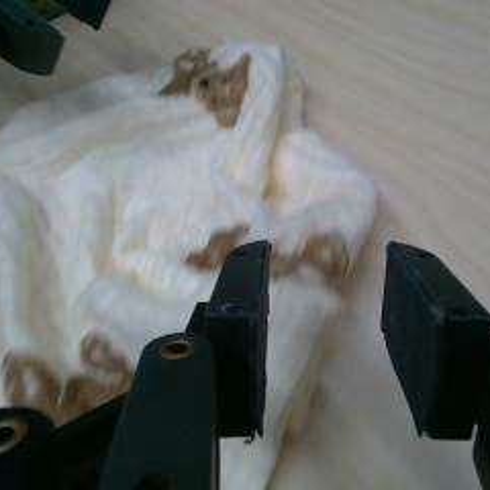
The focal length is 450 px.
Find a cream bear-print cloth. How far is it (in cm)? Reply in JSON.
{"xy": [164, 166], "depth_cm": 23.4}
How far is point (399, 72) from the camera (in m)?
0.263
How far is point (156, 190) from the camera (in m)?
0.225
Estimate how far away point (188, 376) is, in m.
0.062
